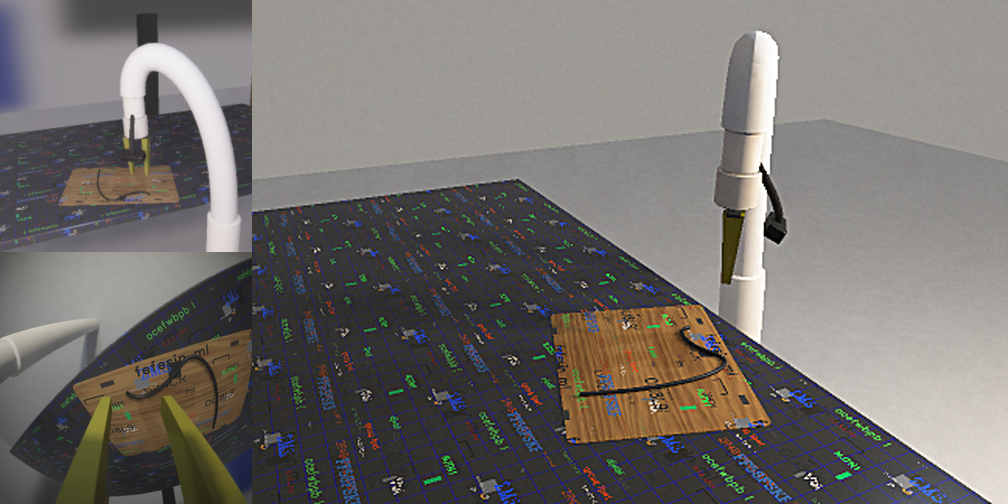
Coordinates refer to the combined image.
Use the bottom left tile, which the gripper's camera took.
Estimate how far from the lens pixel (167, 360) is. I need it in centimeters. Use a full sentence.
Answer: The z-distance from the camera to pixel (167, 360) is 19.3 centimeters.
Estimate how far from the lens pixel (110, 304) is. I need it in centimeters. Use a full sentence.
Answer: The z-distance from the camera to pixel (110, 304) is 74.5 centimeters.
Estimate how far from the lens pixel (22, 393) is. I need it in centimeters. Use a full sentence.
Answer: The z-distance from the camera to pixel (22, 393) is 113.1 centimeters.
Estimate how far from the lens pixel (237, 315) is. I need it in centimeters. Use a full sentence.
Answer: The z-distance from the camera to pixel (237, 315) is 14.5 centimeters.
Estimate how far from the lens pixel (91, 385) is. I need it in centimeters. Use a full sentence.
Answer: The z-distance from the camera to pixel (91, 385) is 21.8 centimeters.
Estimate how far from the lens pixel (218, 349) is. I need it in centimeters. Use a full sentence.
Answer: The z-distance from the camera to pixel (218, 349) is 17.9 centimeters.
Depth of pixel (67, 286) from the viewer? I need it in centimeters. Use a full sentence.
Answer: The camera's distance to pixel (67, 286) comes out to 66.5 centimeters.
